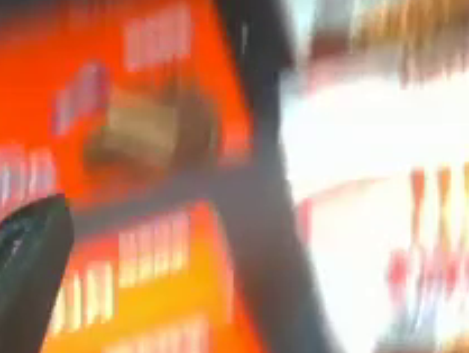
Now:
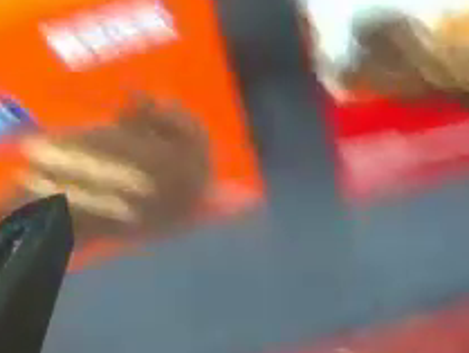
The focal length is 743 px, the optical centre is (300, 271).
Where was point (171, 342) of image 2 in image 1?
out of view
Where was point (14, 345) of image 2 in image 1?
on the gripper
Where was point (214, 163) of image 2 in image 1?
out of view
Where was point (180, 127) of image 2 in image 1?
out of view
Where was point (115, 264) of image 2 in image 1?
out of view
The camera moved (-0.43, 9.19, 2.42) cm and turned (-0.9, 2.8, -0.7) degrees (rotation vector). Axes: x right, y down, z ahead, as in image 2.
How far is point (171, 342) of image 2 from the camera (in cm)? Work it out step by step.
In image 1: out of view, so can't triangulate
Depth by eye ≈ 24.5 cm
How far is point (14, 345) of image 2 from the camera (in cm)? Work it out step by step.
In image 1: it moves with the camera, so can't triangulate
Depth by eye ≈ 9.8 cm
